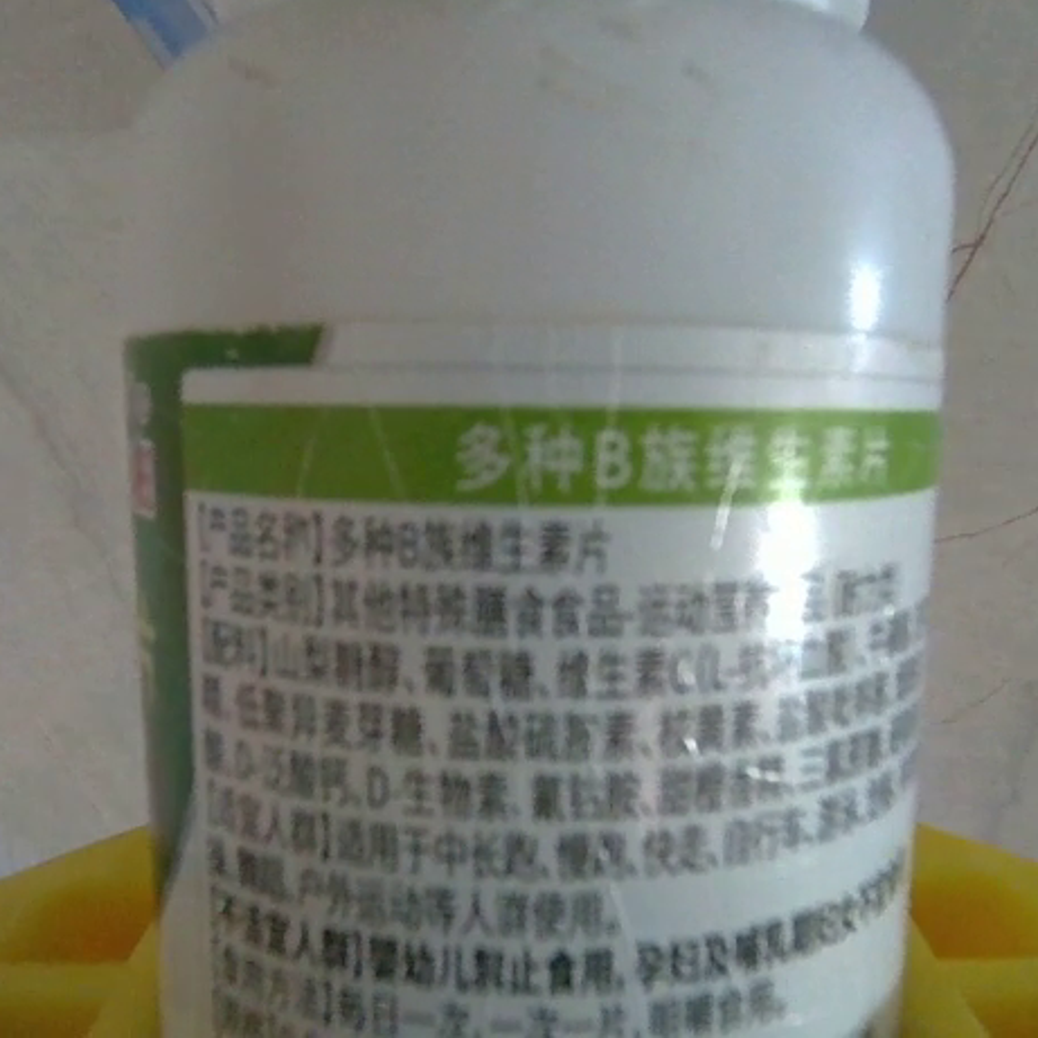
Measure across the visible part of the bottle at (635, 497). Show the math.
Actual size ≈ 5.1 cm
Edges: (133, 497), (933, 497)
Size in the image = 933 - 133 = 800 px
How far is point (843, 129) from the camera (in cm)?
4.8
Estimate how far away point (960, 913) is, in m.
0.07
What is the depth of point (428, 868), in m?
0.05
